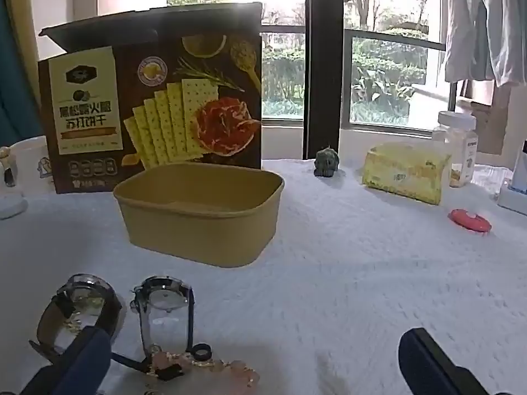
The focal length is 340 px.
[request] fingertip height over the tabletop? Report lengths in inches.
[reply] 3.2
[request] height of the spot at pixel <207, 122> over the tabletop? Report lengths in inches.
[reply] 3.6
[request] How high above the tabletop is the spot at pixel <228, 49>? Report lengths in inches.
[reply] 7.4
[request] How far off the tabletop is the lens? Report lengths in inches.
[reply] 6.9
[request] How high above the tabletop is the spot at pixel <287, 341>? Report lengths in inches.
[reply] 0.0
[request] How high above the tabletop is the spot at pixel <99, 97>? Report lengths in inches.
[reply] 5.5
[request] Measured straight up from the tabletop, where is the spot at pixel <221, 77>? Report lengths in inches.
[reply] 5.9
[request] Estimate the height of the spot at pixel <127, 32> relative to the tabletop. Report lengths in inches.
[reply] 8.9
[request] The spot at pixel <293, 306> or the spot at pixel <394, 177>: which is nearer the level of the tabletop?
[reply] spot at pixel <293, 306>
